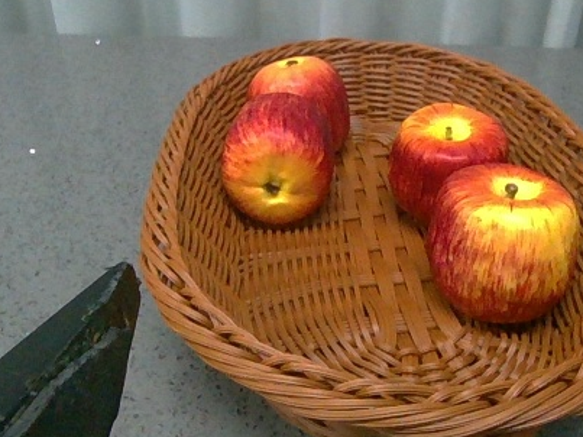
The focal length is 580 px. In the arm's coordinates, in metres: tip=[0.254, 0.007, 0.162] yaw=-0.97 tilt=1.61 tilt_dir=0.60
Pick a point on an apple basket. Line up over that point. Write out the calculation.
Apple basket: pixel (290, 372)
Where the gripper would land: below the image
Error right in the image ≈ -0.016 m
Error up in the image ≈ 0.052 m
Image right, in the arm's axes = (cos(yaw), sin(yaw)) = (cos(-0.97), sin(-0.97)) = (0.565, -0.825)
Image up, in the arm's axes = (-sin(yaw), cos(yaw)) = (0.825, 0.565)
Move = error right · image right + error up · image up = -0.016 · (0.565, -0.825) + 0.052 · (0.825, 0.565) = (0.034, 0.043) m
New position = tip + move = (0.254, 0.007) + (0.034, 0.043) = (0.288, 0.050) m
Distance to move = √(0.034² + 0.043²) = 0.055 m
Lined up before moving (within 0.02 m)? 0.055 ≥ 0.02, so no
